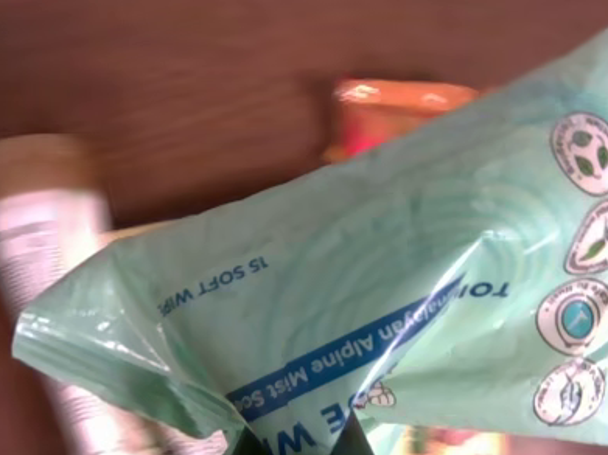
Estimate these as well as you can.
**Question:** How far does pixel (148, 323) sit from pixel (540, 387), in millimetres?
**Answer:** Roughly 85 millimetres

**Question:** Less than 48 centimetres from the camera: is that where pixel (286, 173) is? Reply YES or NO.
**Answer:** YES

